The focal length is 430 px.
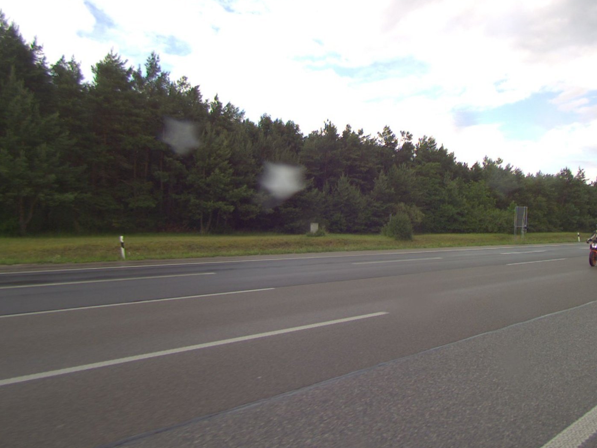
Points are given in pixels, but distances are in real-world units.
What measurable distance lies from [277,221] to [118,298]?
3170cm

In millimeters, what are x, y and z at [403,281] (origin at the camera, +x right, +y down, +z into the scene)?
(2823, 1466, 11188)

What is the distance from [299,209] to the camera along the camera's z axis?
3866 cm

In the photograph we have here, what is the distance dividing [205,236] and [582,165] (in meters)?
75.2

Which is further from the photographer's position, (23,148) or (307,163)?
(307,163)

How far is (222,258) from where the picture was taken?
1906 cm

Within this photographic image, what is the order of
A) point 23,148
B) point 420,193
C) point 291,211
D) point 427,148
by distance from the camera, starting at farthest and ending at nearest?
point 427,148 → point 420,193 → point 291,211 → point 23,148

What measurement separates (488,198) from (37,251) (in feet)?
175

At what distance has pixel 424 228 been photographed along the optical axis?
51.4 metres

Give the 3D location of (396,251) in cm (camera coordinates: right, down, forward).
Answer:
(583, 153, 2497)

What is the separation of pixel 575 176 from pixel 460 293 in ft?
246

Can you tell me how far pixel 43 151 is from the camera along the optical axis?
24928mm

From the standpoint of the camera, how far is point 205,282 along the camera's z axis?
11.3 meters

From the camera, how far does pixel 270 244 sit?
28.8 m

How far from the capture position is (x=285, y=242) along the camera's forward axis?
29548 mm

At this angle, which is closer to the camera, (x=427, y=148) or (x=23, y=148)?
(x=23, y=148)

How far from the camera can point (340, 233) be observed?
36348 mm

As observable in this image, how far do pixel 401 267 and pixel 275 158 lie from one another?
2979 centimetres

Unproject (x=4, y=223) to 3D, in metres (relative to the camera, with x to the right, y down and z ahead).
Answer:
(-17.18, -0.04, 26.35)

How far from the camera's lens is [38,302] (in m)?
8.45

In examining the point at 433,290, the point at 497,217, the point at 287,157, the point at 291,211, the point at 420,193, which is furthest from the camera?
the point at 497,217

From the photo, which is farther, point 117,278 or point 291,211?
point 291,211

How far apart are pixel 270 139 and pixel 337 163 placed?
8921mm
